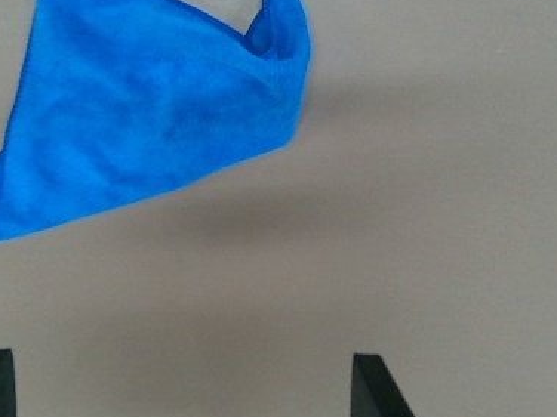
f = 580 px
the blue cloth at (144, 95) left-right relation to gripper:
left
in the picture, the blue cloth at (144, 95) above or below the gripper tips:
above
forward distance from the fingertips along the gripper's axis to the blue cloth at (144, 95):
28.8 centimetres
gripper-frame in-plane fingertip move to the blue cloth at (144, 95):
left: 4.9 centimetres / up: 7.5 centimetres
